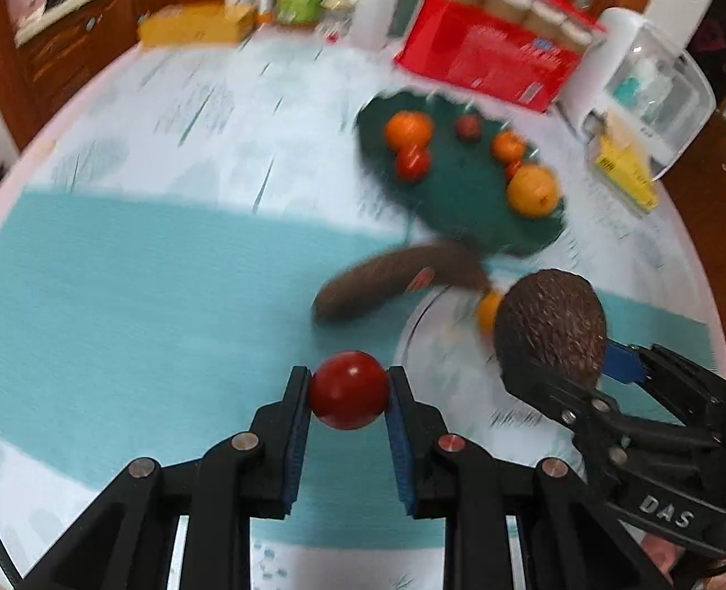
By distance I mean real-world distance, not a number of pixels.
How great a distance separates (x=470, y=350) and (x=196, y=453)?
0.646 ft

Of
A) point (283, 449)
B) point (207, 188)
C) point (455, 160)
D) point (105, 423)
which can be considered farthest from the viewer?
point (455, 160)

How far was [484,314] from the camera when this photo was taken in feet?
0.784

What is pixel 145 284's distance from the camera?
20.8 cm

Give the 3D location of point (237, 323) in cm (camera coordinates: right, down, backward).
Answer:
(-8.1, 1.9, -21.3)

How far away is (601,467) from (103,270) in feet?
0.999

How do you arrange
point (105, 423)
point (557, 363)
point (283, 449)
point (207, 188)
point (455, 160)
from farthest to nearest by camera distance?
point (455, 160)
point (207, 188)
point (105, 423)
point (557, 363)
point (283, 449)

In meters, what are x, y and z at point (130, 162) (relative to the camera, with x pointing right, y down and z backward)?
(-0.220, -0.127, -0.255)

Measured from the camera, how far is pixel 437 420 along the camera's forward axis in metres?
0.087

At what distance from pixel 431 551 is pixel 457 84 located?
0.561m

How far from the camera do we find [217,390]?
19.0 centimetres

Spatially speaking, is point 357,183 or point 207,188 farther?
point 357,183

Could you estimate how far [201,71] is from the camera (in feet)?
1.141

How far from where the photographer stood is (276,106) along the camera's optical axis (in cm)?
33.2

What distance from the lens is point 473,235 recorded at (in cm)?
27.1

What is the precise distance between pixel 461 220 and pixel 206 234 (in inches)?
8.46

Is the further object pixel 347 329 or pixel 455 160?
pixel 455 160

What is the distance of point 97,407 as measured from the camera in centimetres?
16.2

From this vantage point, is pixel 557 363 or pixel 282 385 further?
pixel 282 385

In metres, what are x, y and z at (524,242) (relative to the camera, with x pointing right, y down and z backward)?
(0.150, -0.048, -0.291)

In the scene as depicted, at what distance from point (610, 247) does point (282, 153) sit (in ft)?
1.330

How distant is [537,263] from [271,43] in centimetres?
48.9

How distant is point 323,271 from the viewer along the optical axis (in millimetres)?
246
